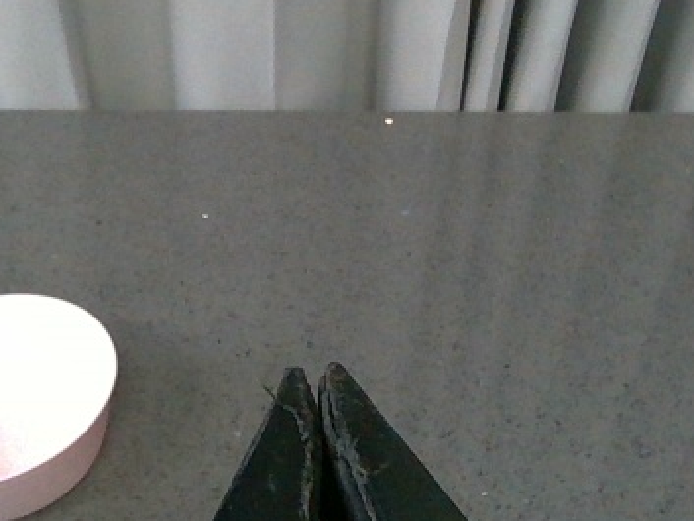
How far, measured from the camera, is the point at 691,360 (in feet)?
1.541

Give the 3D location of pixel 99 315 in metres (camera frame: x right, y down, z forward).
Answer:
(-0.149, 0.033, 0.461)

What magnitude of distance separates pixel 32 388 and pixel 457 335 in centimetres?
24.1

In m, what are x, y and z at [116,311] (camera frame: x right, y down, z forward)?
(-0.140, 0.031, 0.465)

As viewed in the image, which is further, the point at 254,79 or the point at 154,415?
the point at 254,79

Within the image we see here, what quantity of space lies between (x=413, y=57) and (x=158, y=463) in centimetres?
43.1

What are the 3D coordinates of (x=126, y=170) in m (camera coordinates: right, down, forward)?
(-0.174, -0.071, 0.602)

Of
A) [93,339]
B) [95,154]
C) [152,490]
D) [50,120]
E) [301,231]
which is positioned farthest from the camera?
[50,120]

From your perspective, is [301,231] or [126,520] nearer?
[126,520]

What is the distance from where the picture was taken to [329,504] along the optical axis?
0.293ft

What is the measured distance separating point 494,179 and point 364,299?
190 millimetres

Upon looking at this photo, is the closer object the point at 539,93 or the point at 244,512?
the point at 244,512

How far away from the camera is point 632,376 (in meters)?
0.457

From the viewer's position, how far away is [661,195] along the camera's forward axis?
62.0 cm

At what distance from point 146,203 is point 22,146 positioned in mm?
146

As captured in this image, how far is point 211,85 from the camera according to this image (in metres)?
0.677

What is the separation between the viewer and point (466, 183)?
61.7cm

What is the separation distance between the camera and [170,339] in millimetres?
450

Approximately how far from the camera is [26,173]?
587 millimetres

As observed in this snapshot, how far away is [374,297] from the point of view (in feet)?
1.622

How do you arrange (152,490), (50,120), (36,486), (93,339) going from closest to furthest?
(36,486), (152,490), (93,339), (50,120)

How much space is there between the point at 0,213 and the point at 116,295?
137 mm

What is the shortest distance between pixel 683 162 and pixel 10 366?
53.9 cm
